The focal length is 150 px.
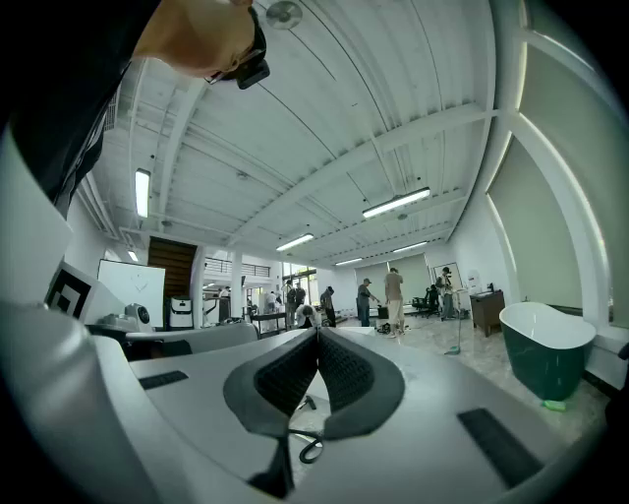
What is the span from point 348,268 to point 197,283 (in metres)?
5.266

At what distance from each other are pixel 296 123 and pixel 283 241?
316.8 cm

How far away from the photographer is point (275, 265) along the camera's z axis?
5.940 metres

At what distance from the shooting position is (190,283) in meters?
3.632

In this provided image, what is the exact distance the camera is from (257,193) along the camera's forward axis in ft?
7.368

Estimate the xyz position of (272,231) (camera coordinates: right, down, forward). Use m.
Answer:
(-1.116, -0.555, 3.559)

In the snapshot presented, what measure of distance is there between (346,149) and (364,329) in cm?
290.6

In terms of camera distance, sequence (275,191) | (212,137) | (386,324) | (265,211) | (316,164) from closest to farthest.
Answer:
(212,137)
(316,164)
(275,191)
(265,211)
(386,324)

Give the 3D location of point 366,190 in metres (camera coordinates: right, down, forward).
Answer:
(0.840, -1.111, 2.401)

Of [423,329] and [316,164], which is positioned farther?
[423,329]

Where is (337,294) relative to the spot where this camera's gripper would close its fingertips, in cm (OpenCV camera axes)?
(80.5, 158.7, 574.9)

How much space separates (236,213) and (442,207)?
4668 mm

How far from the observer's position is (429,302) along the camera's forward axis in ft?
14.160

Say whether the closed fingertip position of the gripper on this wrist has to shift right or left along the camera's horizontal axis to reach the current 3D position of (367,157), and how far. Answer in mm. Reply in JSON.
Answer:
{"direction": "right", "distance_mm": 593}

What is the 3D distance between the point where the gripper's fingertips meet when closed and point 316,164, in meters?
2.155

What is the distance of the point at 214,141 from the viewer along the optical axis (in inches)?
49.39

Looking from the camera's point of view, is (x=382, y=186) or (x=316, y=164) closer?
(x=316, y=164)

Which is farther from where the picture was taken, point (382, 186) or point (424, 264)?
point (424, 264)

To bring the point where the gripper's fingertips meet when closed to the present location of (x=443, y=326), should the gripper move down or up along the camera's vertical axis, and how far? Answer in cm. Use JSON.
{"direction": "down", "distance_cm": 186.3}

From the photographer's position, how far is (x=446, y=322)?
3236 mm

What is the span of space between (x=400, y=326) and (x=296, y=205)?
158.48 inches

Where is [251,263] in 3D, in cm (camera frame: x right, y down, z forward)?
(-267.2, 36.2, 563.7)

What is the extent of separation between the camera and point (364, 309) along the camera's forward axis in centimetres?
422.1

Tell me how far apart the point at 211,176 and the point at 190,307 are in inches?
138.71

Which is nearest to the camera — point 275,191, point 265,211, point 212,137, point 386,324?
point 212,137

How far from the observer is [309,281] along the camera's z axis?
608.7 cm

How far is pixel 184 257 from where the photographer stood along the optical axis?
3.317 meters
